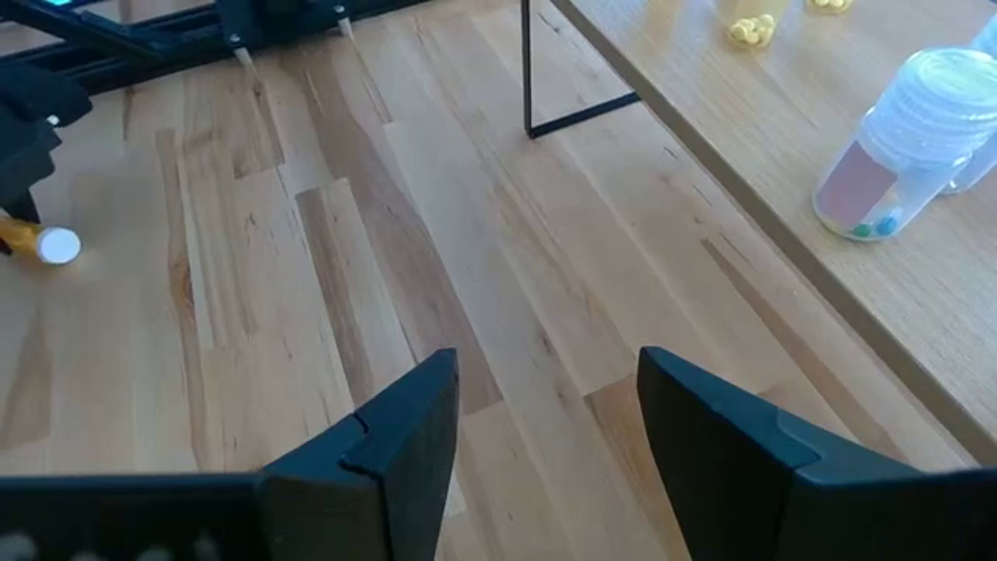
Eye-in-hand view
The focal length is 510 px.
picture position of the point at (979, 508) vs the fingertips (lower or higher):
lower
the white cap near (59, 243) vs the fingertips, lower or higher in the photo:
higher
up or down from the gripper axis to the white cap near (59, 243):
down
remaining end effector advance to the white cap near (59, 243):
26.3 centimeters
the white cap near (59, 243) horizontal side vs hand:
left
